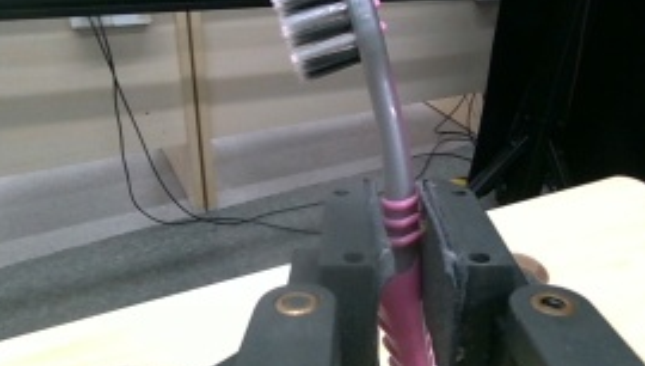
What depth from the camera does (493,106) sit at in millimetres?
1508

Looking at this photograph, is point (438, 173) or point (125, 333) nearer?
point (125, 333)

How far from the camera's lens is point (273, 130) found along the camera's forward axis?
1.875m

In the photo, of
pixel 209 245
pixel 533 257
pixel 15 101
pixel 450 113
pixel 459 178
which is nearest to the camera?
pixel 533 257

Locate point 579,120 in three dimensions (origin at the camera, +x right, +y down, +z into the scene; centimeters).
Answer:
(72.9, -17.6, 143.6)

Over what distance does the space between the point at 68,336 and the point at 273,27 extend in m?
1.187

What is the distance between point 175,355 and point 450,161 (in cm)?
177.9

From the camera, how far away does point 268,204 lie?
170.5 centimetres

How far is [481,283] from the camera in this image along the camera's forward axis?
0.076 metres

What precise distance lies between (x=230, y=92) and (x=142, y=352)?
1.180 meters

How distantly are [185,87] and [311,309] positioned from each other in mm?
1398

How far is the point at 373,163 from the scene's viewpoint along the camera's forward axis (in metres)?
1.980

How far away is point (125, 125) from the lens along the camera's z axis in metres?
1.367

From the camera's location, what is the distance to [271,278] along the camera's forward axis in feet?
1.406

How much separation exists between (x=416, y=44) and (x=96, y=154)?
103.2cm

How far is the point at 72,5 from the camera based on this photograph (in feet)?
2.753

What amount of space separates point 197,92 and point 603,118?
1.095 meters

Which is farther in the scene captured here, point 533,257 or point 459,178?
point 459,178

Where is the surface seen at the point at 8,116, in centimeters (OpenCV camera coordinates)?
(-72.3, -15.4, 122.5)

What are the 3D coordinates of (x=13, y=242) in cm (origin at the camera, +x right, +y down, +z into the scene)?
(-84.1, 16.3, 144.3)

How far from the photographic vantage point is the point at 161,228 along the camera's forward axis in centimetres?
157.2

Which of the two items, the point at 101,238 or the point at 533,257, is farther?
the point at 101,238

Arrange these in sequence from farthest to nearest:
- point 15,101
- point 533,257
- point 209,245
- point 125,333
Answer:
point 209,245 → point 15,101 → point 533,257 → point 125,333
